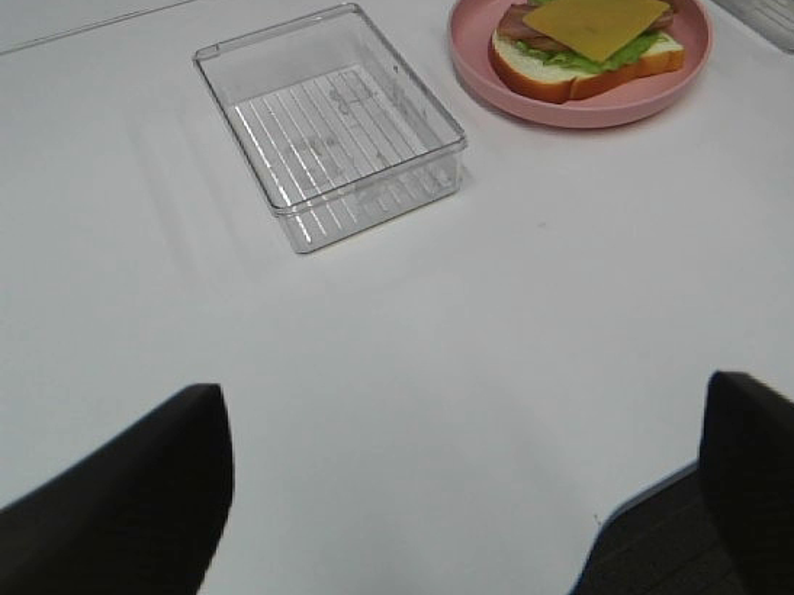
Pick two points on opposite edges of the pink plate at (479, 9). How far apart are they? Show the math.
Actual size ≈ 20.5 cm
Edge pixels: (450, 42), (711, 42)
Size in the image = 711 − 450 = 261 px
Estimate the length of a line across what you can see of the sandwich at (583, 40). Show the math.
Actual size ≈ 14.9 cm
Edge pixels: (491, 61), (673, 20)
Size in the image = √((673 − 491)² + (61 − 20)²) = 187 px
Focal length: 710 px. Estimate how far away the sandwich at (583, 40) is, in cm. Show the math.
Depth = focal length × actual size / size in the image = 710 × 14.9 / 187 = 56.6 cm
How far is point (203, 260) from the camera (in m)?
0.464
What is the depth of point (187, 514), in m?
0.103
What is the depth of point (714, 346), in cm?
41.3
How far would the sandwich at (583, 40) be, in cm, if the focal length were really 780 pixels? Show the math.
Depth = focal length × actual size / size in the image = 780 × 14.9 / 187 = 62.1 cm
